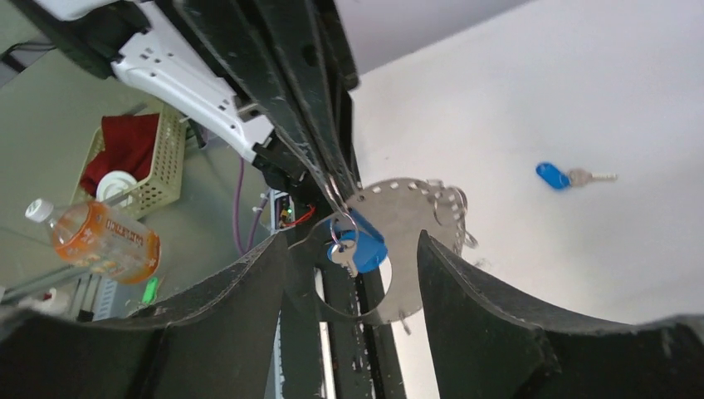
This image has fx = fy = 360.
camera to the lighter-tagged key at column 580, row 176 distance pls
44.9 centimetres, roughly.
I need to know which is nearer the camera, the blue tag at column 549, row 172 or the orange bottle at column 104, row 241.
The blue tag, it seems.
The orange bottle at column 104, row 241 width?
Roughly 10.0 centimetres.
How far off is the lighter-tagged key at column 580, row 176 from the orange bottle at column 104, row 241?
They're about 68.8 centimetres apart.
